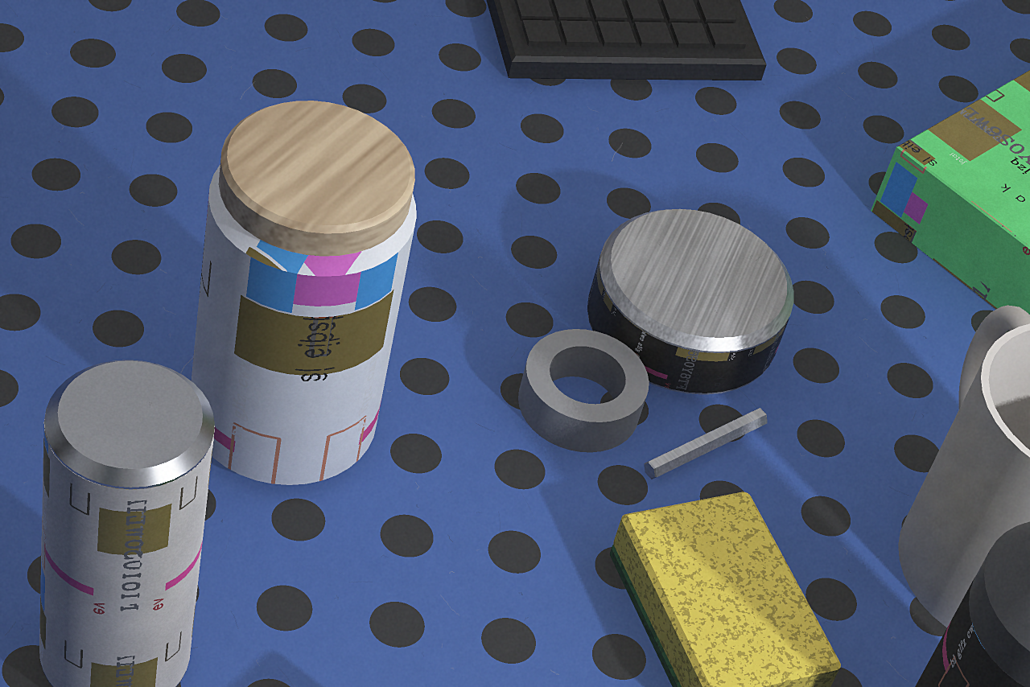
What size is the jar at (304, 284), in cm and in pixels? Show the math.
Physical size ≈ 15.2 cm
Opposite edges: (286, 484), (322, 101)
Size in pixels = √((322 − 286)² + (484 − 101)²) = 385 px
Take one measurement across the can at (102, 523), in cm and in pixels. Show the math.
Physical size ≈ 5.2 cm
Opposite edges: (41, 522), (203, 525)
Size in pixels = √((203 − 41)² + (525 − 522)²) = 162 px
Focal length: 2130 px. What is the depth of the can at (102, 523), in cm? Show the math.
Depth = focal length × physical size / size in pixels = 2130 × 5.2 / 162 = 68.4 cm
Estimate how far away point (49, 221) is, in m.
0.908
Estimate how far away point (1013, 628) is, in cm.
69.9
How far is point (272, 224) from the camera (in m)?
0.732
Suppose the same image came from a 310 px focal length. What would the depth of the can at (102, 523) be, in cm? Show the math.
Depth = focal length × physical size / size in pixels = 310 × 5.2 / 162 = 10.0 cm
